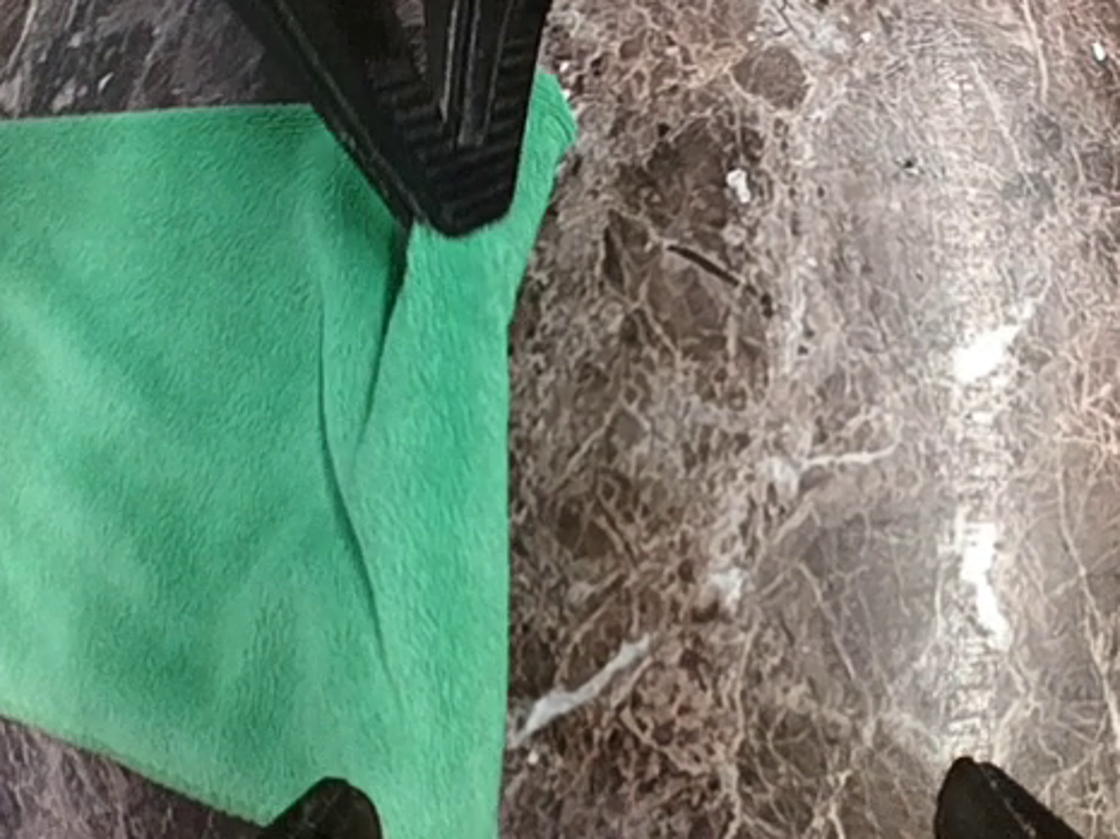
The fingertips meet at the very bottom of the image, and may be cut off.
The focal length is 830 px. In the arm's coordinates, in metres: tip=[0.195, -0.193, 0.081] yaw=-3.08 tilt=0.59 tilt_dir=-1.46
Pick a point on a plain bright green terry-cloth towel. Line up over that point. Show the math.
Plain bright green terry-cloth towel: pixel (198, 407)
Where the gripper would land: (669, 703)
Offset right in the image: about -0.099 m
Offset up in the image: about 0.061 m
Image right, in the arm's axes = (cos(yaw), sin(yaw)) = (cos(-3.08), sin(-3.08)) = (-0.998, -0.062)
Image up, in the arm's axes = (-sin(yaw), cos(yaw)) = (0.062, -0.998)
Move = offset right * image right + offset up * image up = -0.099 * (-0.998, -0.062) + 0.061 * (0.062, -0.998) = (0.103, -0.055) m
New position = tip + move = (0.195, -0.193) + (0.103, -0.055) = (0.298, -0.248) m
Length of the move = sqrt(0.103^2 + (-0.055)^2) = 0.117 m
Lined up before the move (within 0.02 m)? 0.117 >= 0.02, so no
